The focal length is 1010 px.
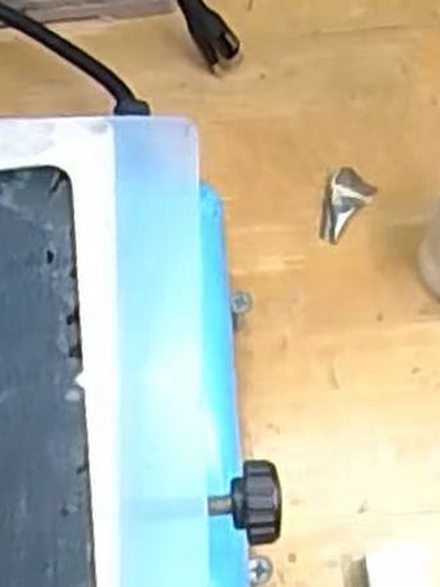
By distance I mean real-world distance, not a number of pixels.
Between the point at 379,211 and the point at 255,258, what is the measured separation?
0.167 feet

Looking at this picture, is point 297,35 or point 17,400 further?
point 297,35

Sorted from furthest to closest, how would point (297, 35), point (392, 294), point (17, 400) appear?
point (297, 35) → point (392, 294) → point (17, 400)

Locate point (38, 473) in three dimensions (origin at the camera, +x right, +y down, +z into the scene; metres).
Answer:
(-0.038, 0.037, 0.220)

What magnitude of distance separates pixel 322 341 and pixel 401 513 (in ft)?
0.215

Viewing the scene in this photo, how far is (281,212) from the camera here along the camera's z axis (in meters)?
0.383

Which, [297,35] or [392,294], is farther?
[297,35]

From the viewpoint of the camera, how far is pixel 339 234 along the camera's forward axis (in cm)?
37.9

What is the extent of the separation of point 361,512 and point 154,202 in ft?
0.473

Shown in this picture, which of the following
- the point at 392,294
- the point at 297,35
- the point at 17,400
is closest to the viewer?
the point at 17,400

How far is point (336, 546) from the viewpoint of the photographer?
343mm

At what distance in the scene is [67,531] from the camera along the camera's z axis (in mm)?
215

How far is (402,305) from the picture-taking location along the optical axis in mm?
370

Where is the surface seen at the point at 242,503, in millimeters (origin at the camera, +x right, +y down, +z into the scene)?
(5, 46, 232)

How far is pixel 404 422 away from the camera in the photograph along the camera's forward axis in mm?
359

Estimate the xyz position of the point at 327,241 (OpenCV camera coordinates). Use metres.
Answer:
(0.041, -0.020, 0.380)

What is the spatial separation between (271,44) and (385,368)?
0.143 m

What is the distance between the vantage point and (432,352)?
1.202 ft

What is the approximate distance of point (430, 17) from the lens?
40.9 cm

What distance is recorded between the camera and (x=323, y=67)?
0.405 metres

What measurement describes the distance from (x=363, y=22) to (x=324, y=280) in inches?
4.51

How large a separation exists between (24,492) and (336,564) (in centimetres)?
15.5
